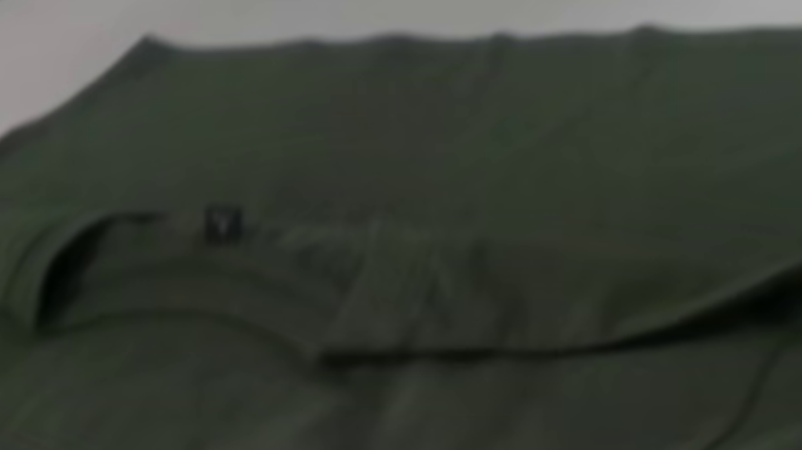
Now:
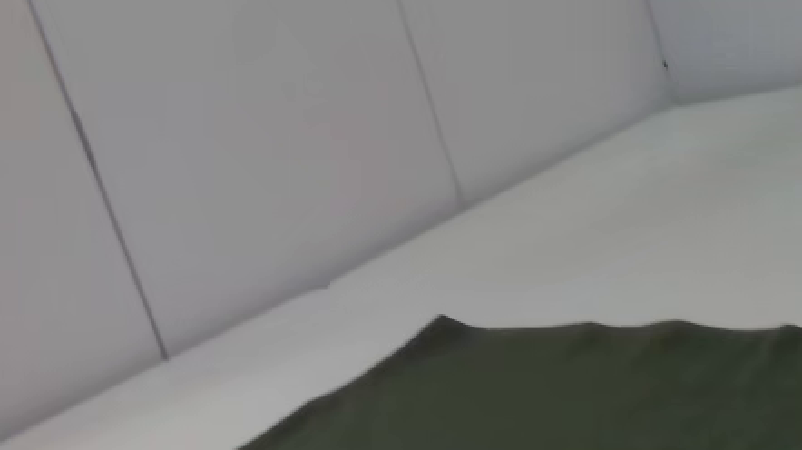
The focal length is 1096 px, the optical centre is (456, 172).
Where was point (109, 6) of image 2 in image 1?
out of view
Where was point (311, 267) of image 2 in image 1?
out of view
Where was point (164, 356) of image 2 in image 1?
out of view
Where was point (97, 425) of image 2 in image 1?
out of view
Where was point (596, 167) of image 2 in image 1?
out of view
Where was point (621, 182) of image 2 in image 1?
out of view
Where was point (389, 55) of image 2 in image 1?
out of view
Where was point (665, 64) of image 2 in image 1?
out of view
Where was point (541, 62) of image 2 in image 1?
out of view
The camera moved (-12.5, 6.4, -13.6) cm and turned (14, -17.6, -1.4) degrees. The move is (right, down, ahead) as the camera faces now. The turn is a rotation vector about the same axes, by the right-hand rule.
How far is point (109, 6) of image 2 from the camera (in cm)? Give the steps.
In image 1: out of view, so can't triangulate
Depth: about 96.5 cm
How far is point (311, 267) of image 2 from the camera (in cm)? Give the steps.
In image 1: out of view, so can't triangulate
Depth: about 107.8 cm
